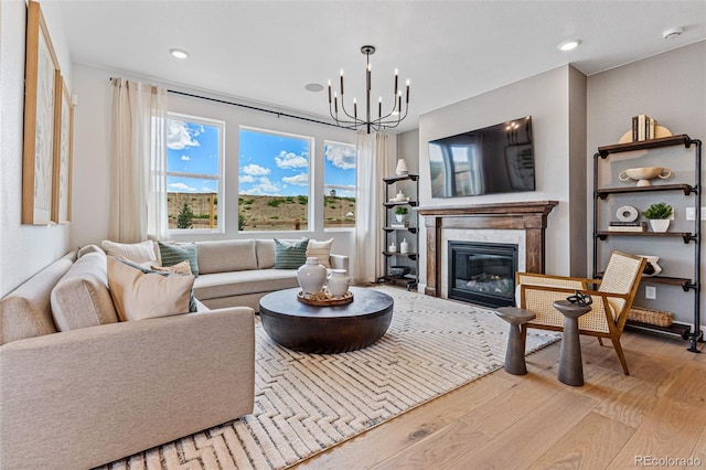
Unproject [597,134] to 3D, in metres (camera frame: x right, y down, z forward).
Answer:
(2.54, -1.05, 3.70)

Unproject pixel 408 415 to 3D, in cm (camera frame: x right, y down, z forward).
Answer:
(30, 96, 190)

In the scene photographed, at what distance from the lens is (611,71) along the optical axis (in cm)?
362

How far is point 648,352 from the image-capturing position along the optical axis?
2.82 meters

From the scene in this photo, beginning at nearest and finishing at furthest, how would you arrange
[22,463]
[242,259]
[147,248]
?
1. [22,463]
2. [147,248]
3. [242,259]

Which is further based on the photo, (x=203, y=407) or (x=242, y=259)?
(x=242, y=259)

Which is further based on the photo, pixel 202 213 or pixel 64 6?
pixel 202 213

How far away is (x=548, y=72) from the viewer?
3699 millimetres

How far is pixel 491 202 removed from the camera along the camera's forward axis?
4285 mm

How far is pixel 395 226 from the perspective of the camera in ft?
18.8

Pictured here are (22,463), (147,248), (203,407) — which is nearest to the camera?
(22,463)

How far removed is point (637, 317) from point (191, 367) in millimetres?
3657

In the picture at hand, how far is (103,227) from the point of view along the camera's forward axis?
379 cm

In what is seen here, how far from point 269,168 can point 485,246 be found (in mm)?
3106

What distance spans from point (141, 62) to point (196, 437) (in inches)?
142

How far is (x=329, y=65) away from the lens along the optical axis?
360cm

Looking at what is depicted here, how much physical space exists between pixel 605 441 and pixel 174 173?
455 centimetres

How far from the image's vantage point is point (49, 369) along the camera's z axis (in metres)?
1.30

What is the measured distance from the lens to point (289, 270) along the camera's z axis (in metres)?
4.35

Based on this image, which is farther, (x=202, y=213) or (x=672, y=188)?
(x=202, y=213)

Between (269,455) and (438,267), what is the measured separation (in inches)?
143

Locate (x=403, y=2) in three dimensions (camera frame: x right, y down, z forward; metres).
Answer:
(0.36, -1.69, 2.58)

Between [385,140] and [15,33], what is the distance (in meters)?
4.94
